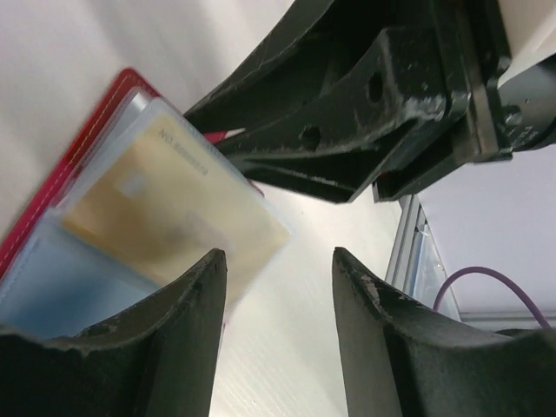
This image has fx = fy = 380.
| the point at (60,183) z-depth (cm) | 13.7 |
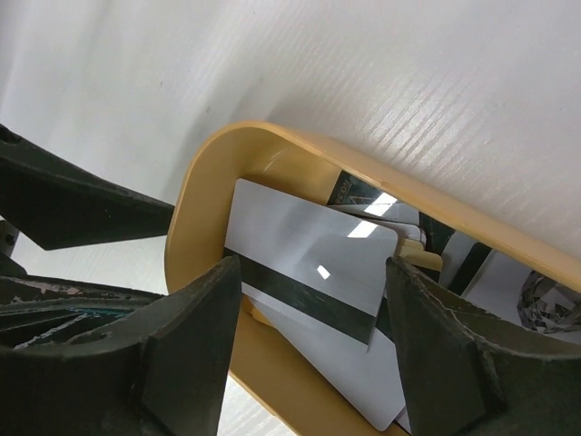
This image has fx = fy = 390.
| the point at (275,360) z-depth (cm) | 17.6 |
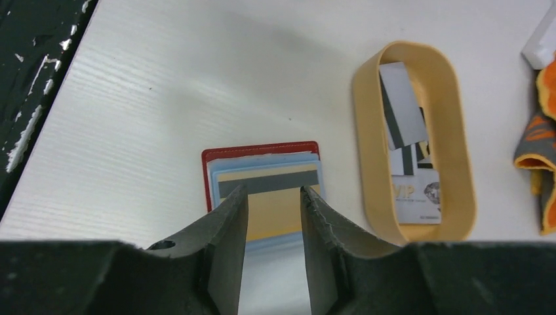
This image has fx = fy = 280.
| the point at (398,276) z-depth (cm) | 3.5 |
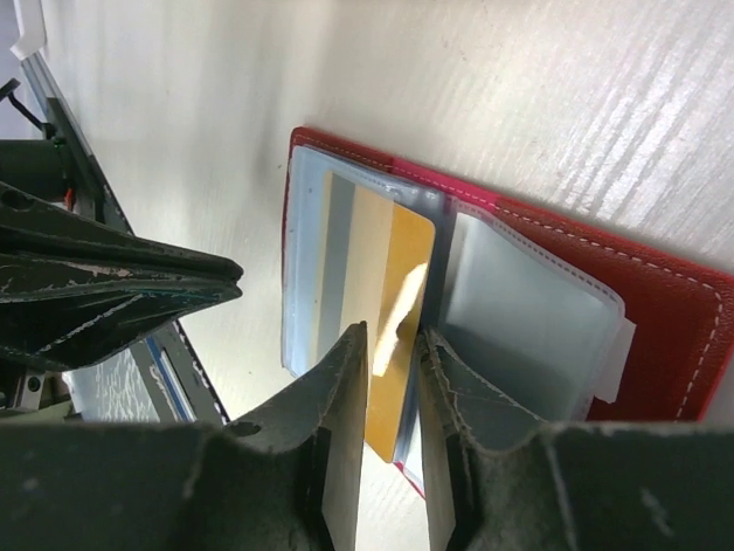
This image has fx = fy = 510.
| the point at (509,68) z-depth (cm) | 12.0 |
